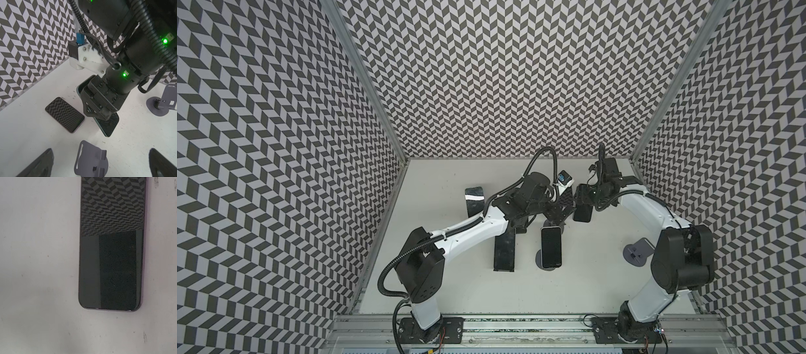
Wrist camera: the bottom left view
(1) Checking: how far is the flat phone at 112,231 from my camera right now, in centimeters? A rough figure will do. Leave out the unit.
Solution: 21
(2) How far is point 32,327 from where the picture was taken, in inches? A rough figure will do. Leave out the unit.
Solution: 9
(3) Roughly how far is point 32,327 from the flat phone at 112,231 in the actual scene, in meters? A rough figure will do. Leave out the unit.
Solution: 0.14
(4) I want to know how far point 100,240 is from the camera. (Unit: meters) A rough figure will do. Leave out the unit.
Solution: 0.21
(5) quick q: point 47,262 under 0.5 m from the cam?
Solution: Yep
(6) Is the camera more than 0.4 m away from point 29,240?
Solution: Nope
